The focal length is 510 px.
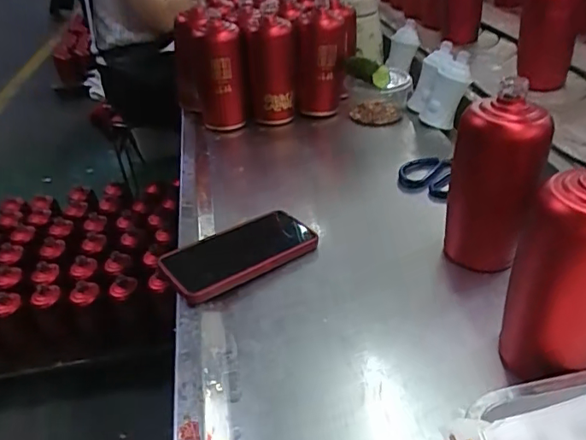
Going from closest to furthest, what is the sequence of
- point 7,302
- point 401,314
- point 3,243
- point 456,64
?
point 401,314 → point 456,64 → point 7,302 → point 3,243

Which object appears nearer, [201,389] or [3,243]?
[201,389]

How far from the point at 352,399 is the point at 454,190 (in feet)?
0.803

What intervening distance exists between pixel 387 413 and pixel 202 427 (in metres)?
0.144

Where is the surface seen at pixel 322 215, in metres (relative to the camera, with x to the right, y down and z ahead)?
(0.054, -0.008, 0.944)

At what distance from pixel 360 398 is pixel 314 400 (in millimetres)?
37

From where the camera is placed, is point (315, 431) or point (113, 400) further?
point (113, 400)

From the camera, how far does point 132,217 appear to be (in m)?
1.411

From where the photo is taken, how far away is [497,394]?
38.5 cm

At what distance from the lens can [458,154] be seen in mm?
513

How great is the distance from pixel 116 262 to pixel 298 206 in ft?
2.071

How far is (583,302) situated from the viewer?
37.8cm

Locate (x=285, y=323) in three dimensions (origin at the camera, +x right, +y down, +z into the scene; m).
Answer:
(-0.007, 0.100, 0.498)

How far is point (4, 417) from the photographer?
125.4 centimetres

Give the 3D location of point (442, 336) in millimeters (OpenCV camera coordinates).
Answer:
(135, 105, 467)

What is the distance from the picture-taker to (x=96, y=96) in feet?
6.897

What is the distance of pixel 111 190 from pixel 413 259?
1223 millimetres

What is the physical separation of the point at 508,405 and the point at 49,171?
7.962 ft

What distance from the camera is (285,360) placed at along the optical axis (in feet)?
1.509

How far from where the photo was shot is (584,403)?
1.246ft

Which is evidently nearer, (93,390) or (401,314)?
(401,314)

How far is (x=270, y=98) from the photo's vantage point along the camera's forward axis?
87.0 centimetres

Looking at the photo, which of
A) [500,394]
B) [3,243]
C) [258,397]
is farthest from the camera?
[3,243]
